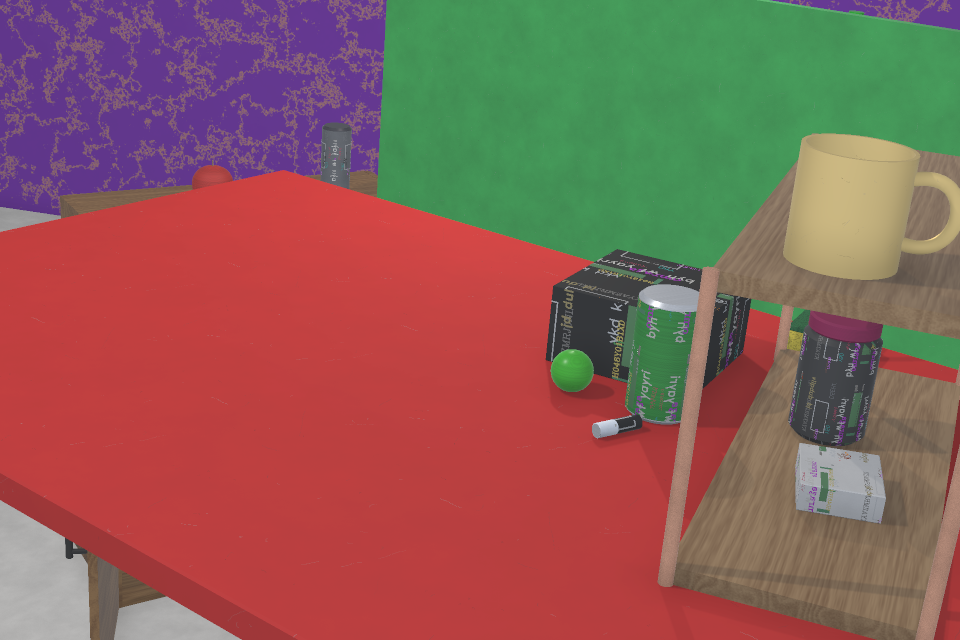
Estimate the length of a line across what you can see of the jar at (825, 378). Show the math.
Real size ≈ 6.9 cm
Edge pixels: (796, 373), (873, 388)
Apparent size = √((873 - 796)² + (388 - 373)²) = 78 px
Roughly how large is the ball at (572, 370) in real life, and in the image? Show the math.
Real size ≈ 4.1 cm
Edge pixels: (572, 349), (572, 391)
Apparent size = 391 - 349 = 42 px
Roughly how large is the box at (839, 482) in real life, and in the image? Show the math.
Real size ≈ 7.2 cm
Edge pixels: (795, 475), (884, 490)
Apparent size = √((884 - 795)² + (490 - 475)²) = 90 px
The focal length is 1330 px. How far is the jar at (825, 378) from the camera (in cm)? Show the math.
Depth = focal length × real size / apparent size = 1330 × 6.9 / 78 = 117.7 cm
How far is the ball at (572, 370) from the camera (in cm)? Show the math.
Depth = focal length × real size / apparent size = 1330 × 4.1 / 42 = 129.8 cm
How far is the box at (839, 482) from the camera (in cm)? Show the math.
Depth = focal length × real size / apparent size = 1330 × 7.2 / 90 = 106.4 cm
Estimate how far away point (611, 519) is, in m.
1.09
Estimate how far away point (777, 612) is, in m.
0.98
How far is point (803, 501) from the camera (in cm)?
109.9
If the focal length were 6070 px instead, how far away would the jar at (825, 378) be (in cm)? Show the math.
Depth = focal length × real size / apparent size = 6070 × 6.9 / 78 = 537.0 cm
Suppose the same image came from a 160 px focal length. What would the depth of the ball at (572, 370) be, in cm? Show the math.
Depth = focal length × real size / apparent size = 160 × 4.1 / 42 = 15.6 cm
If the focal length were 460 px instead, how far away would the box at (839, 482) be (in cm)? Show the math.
Depth = focal length × real size / apparent size = 460 × 7.2 / 90 = 36.8 cm
